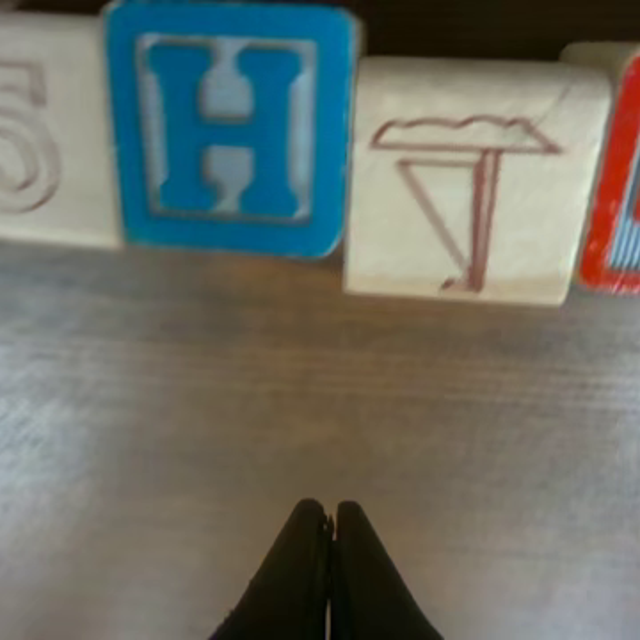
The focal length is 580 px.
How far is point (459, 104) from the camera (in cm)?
6.9
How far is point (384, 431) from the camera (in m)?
0.127
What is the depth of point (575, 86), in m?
0.068
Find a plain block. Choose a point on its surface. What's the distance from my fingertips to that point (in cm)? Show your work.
Where the fingertips would meet: pixel (324, 529), depth ≈ 9.5 cm
Plain block: pixel (479, 130), depth ≈ 7.1 cm
Ahead = object depth - fingertip depth = 7.1 - 9.5 = -2.4 cm
Right of the fingertips ≈ 1.9 cm
Down from the fingertips ≈ -5.8 cm
Distance = sqrt(ahead^2 + right^2 + down^2) = sqrt((-2.4)^2 + 1.9^2 + (-5.8)^2) = 6.6 cm
